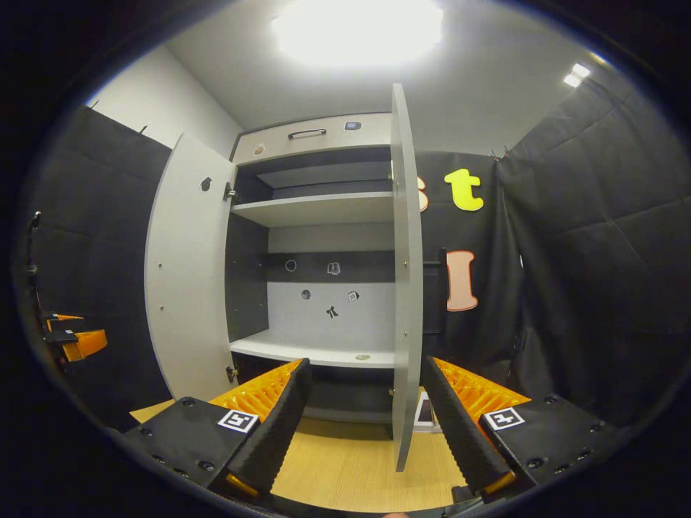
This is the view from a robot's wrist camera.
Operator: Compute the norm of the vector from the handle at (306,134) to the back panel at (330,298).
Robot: 66.2 centimeters
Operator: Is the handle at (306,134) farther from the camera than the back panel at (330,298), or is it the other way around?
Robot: The back panel
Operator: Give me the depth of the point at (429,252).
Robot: 104.2 centimeters
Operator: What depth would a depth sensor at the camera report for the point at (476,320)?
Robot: 99.2 centimeters
